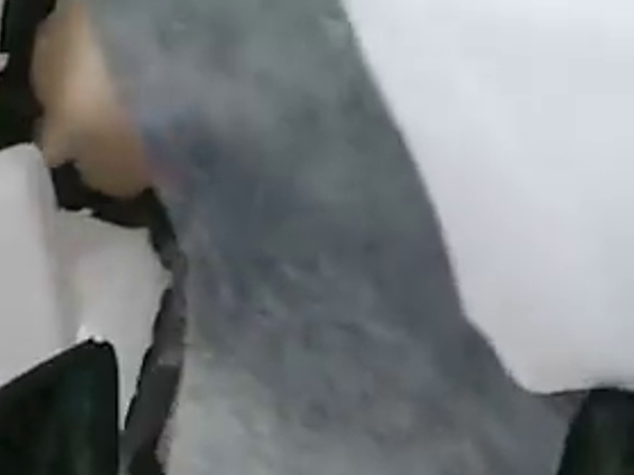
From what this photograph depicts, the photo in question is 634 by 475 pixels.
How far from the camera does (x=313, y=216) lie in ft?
0.48

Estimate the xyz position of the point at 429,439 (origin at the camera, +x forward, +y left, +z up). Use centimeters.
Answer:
(15.2, -1.6, -2.9)

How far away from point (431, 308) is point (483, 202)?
2.3 cm

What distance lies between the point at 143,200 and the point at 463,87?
0.08 m

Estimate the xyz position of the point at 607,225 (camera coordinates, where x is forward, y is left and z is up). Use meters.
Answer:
(0.112, -0.029, 0.001)

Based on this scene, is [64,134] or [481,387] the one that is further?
[64,134]

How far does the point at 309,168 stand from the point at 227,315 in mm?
36

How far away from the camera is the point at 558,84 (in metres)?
0.11

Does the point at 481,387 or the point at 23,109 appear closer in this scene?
the point at 481,387

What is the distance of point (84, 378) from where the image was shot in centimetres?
12.2

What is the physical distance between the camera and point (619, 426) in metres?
0.12

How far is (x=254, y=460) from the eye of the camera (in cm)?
18.0

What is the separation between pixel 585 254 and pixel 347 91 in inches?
1.41

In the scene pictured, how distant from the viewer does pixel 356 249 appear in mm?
144

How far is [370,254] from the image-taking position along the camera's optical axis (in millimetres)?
142

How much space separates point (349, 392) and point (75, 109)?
0.07 metres

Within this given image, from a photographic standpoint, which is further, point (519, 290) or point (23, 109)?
point (23, 109)

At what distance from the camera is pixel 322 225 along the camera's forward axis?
146 millimetres

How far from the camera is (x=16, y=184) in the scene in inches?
5.87

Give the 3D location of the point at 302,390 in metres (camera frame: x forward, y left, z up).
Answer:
(0.164, 0.002, -0.024)

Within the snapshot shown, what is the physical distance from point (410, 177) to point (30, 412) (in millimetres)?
55
